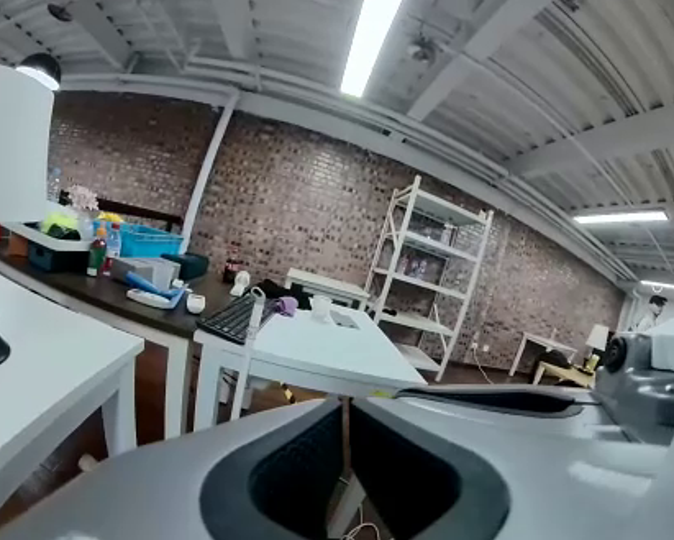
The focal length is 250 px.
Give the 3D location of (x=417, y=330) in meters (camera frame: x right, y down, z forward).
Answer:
(1.064, 0.802, 3.118)

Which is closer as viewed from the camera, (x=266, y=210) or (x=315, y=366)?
(x=315, y=366)

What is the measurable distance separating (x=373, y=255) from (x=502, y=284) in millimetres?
2130

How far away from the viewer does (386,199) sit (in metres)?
2.94

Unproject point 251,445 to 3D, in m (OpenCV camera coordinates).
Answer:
(-0.027, 0.054, 0.065)

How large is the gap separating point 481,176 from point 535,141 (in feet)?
2.66

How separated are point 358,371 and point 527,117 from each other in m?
3.08

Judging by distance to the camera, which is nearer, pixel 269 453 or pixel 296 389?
pixel 269 453

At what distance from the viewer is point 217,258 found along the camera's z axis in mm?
2672

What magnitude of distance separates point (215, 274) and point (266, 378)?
2.756 ft

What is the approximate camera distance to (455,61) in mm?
1415

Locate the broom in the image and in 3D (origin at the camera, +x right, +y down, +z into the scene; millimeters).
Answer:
(250, 345), at (-199, 171, 533)

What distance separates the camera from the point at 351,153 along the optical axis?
9.291 feet

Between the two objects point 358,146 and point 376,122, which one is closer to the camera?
point 376,122

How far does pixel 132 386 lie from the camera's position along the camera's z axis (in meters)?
0.38

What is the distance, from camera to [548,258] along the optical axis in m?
3.46

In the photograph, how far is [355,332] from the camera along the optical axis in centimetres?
93.3

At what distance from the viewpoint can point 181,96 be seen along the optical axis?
238.2 cm
